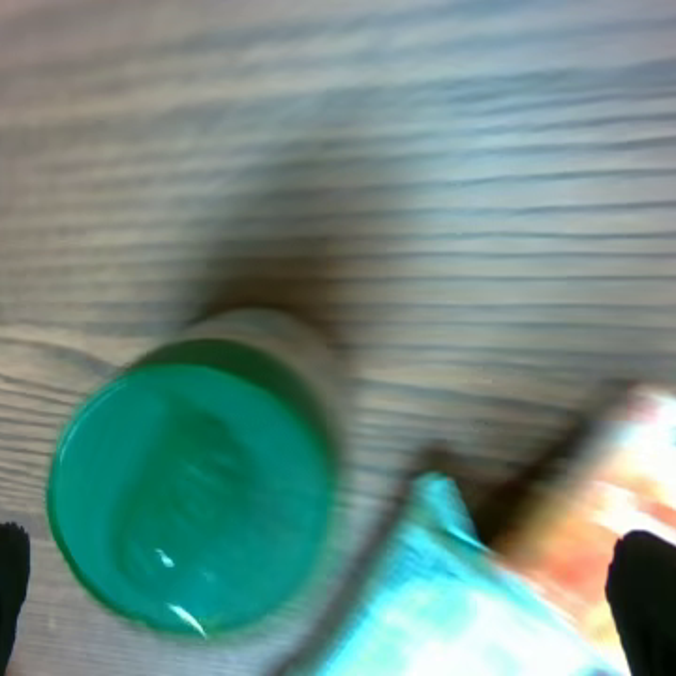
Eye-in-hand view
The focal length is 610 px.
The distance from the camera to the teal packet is 195 millimeters.
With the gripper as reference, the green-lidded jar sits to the left.
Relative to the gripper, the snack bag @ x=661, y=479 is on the right.
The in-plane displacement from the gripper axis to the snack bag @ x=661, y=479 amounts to 99 millimeters to the right and 40 millimeters down.
